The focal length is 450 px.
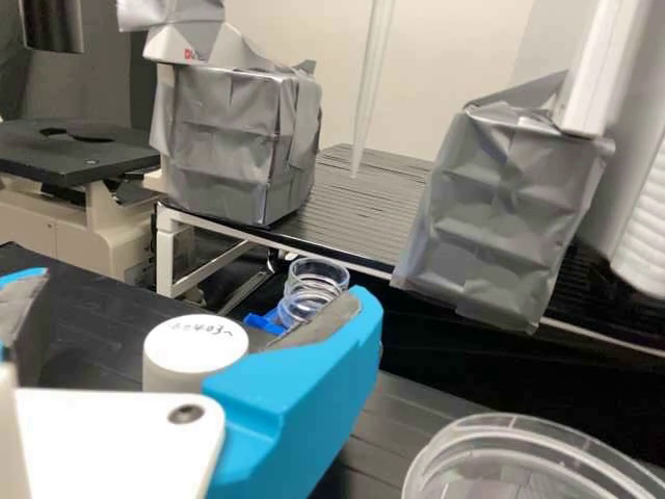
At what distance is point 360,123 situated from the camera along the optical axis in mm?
277

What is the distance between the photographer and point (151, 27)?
306 millimetres

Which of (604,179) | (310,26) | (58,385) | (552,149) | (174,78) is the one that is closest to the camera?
(58,385)

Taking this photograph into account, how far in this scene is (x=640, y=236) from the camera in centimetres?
24.5

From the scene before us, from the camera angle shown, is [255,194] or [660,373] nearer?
[255,194]

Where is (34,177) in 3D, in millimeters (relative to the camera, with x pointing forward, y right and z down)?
(347, -224, -55)

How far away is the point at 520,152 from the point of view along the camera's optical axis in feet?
0.827

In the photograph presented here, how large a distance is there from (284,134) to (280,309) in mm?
148

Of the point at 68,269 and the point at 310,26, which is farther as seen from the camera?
the point at 310,26

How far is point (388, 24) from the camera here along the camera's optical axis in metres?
0.266

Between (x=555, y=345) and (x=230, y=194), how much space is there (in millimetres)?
416

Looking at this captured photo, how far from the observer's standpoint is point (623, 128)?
0.931ft

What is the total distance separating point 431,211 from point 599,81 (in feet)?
0.349

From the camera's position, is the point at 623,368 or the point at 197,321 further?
the point at 623,368

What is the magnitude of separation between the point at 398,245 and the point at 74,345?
24.2 cm

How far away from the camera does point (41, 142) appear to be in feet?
1.341

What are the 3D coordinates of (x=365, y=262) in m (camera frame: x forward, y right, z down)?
(0.338, 0.025, 0.009)

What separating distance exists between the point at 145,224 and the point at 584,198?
0.355 meters

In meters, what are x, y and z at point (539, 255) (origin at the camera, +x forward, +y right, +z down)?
(0.268, 0.122, 0.003)

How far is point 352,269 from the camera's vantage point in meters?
0.343

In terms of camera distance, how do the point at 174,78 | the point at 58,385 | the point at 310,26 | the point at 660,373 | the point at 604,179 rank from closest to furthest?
1. the point at 58,385
2. the point at 604,179
3. the point at 174,78
4. the point at 660,373
5. the point at 310,26

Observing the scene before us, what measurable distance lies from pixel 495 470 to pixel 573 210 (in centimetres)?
15.2

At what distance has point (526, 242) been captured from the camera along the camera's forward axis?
0.268m
